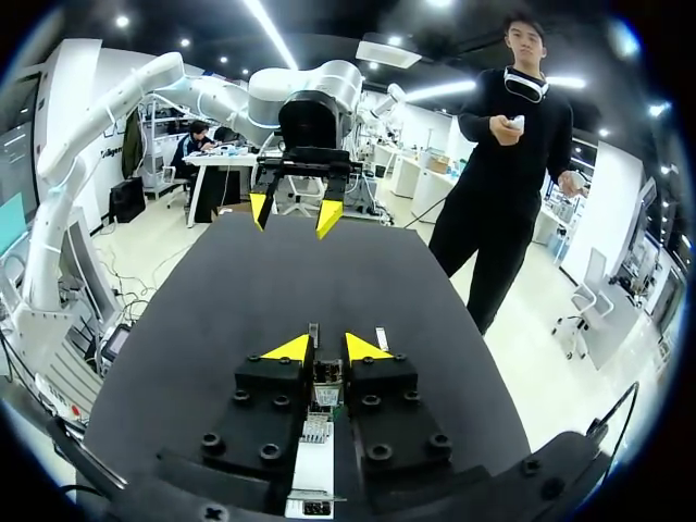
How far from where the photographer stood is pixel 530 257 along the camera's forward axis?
2.623 metres

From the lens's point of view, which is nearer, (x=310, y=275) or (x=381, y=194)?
(x=310, y=275)

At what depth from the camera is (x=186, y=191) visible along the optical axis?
2622mm

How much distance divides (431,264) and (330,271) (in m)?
0.280

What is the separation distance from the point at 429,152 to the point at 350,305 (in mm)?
3109

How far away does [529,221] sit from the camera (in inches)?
24.92

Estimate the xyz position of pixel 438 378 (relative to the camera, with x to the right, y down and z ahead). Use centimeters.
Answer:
(16.3, 19.7, 29.6)

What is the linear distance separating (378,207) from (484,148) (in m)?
2.206

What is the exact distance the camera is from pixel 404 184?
377.5cm

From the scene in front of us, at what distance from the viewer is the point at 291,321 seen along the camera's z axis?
14.98 inches

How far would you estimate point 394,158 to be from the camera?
189.62 inches

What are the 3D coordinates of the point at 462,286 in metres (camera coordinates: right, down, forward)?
(1.156, 0.297, 1.847)

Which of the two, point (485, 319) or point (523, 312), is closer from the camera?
point (485, 319)

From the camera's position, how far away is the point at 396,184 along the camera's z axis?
3.833m

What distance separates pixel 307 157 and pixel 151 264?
2018 mm

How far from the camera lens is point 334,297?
445mm

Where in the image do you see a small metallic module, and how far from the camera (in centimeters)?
[324, 387], 10.8 centimeters

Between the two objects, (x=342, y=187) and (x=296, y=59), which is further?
(x=296, y=59)
